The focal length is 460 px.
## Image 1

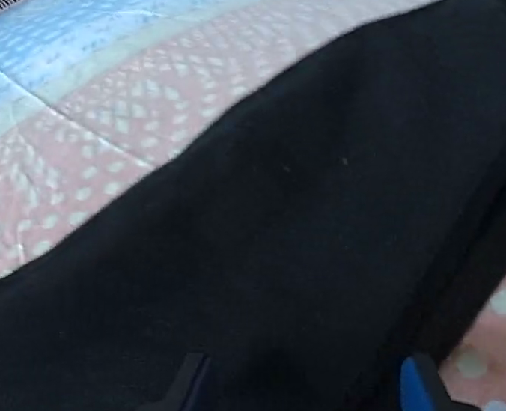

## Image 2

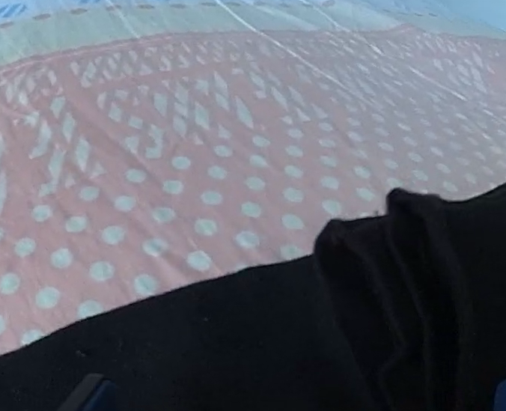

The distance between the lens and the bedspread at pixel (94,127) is 25.2 centimetres.
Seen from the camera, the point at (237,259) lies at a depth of 19.1 centimetres.
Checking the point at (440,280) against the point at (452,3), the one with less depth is the point at (440,280).
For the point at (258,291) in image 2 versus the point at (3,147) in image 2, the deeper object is the point at (3,147) in image 2.
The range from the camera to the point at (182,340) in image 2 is 15.8 centimetres.
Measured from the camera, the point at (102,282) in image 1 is 16.7 centimetres away.
